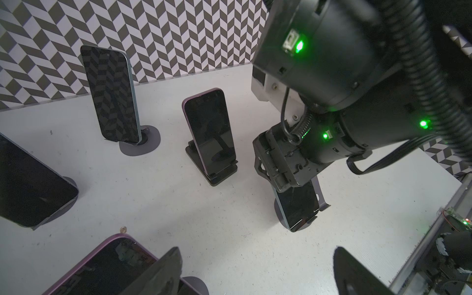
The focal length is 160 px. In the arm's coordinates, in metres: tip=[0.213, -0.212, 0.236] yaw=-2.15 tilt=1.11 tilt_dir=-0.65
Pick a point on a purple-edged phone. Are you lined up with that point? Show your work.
Purple-edged phone: pixel (120, 259)
Where the gripper would land, going straight down: (233, 280)
Offset right in the picture ≈ -0.102 m
Offset up in the picture ≈ 0.006 m
Picture right, in the arm's axes = (cos(yaw), sin(yaw)) = (cos(-2.15), sin(-2.15)) = (-0.547, -0.837)
Picture up, in the arm's axes = (-sin(yaw), cos(yaw)) = (0.837, -0.547)
Move = offset right × picture right + offset up × picture up = -0.102 × (-0.547, -0.837) + 0.006 × (0.837, -0.547) = (0.061, 0.082) m
Goal = tip + move = (0.213, -0.212) + (0.061, 0.082) = (0.274, -0.130) m
Distance to move = √(0.061² + 0.082²) = 0.102 m
Lined up (within 0.02 m)? 0.102 ≥ 0.02, so no
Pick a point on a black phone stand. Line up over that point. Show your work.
Black phone stand: pixel (213, 179)
Where the gripper would land, going straight down: (233, 280)
Offset right in the picture ≈ -0.050 m
Offset up in the picture ≈ 0.163 m
Picture right, in the arm's axes = (cos(yaw), sin(yaw)) = (cos(-2.15), sin(-2.15)) = (-0.547, -0.837)
Picture up, in the arm's axes = (-sin(yaw), cos(yaw)) = (0.837, -0.547)
Move = offset right × picture right + offset up × picture up = -0.050 × (-0.547, -0.837) + 0.163 × (0.837, -0.547) = (0.164, -0.047) m
Goal = tip + move = (0.213, -0.212) + (0.164, -0.047) = (0.377, -0.259) m
Distance to move = √(0.164² + (-0.047)²) = 0.171 m
Lined up before moving (within 0.02 m)? 0.171 ≥ 0.02, so no
